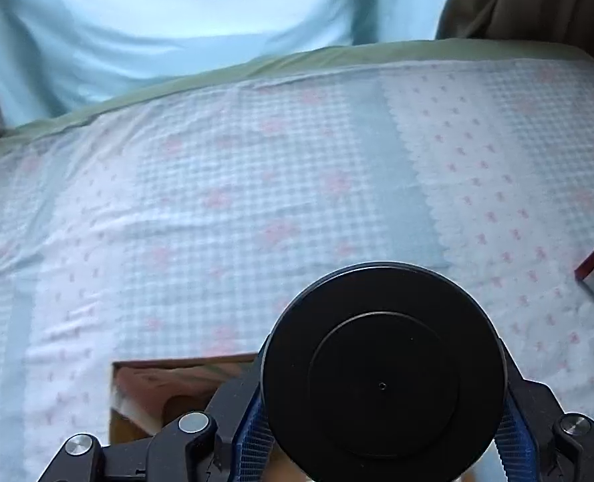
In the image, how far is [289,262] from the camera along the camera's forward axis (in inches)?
19.99

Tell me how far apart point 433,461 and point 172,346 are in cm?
44.9

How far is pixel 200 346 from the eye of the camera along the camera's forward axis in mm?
470

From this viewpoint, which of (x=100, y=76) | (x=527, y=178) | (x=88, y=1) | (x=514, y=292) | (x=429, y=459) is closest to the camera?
(x=429, y=459)

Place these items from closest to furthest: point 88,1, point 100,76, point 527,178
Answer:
point 527,178 → point 88,1 → point 100,76

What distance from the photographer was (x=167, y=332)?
0.485 metres

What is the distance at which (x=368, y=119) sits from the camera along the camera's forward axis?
2.037 ft

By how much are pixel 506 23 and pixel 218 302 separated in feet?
2.550

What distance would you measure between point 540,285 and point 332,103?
1.410 ft

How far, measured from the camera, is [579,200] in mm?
481

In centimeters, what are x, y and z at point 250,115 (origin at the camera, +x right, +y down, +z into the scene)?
(-8.3, -20.6, 66.3)

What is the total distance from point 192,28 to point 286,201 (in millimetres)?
653

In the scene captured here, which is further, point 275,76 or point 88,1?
point 88,1

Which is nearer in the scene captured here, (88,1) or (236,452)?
(236,452)

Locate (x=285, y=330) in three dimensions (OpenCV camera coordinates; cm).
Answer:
(-0.3, 1.8, 8.3)

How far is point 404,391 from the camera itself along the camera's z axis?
0.074 meters

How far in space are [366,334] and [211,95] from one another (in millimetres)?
710

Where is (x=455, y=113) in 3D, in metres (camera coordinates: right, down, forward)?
(0.248, -0.209, 0.603)

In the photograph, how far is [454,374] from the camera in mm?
73

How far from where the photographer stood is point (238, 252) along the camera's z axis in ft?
1.734

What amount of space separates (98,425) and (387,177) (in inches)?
19.91

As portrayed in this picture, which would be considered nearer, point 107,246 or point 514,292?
point 514,292

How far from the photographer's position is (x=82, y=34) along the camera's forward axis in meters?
0.872
